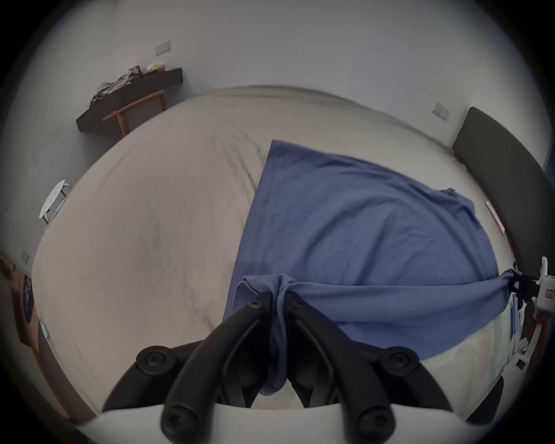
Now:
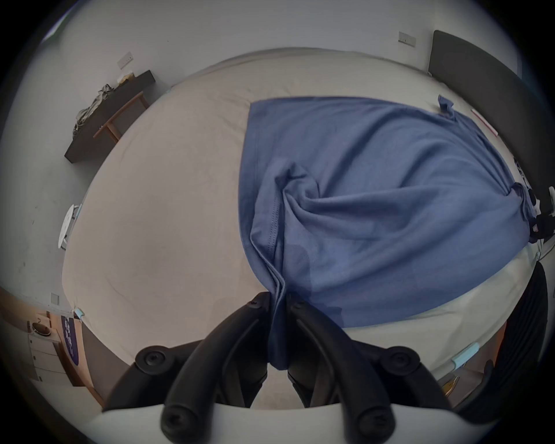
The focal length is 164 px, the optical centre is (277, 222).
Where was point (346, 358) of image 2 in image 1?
on the gripper
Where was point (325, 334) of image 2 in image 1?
on the gripper
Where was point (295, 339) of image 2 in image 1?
on the gripper
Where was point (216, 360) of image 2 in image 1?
on the gripper
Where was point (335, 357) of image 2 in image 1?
on the gripper
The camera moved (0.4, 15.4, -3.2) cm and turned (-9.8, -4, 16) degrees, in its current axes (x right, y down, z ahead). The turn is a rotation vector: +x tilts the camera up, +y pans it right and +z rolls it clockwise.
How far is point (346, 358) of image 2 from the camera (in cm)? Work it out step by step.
Match in image 1: it moves with the camera, so can't triangulate
Estimated depth ≈ 4.4 cm
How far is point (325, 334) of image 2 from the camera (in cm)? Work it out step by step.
Match in image 1: it moves with the camera, so can't triangulate
Estimated depth ≈ 6.0 cm
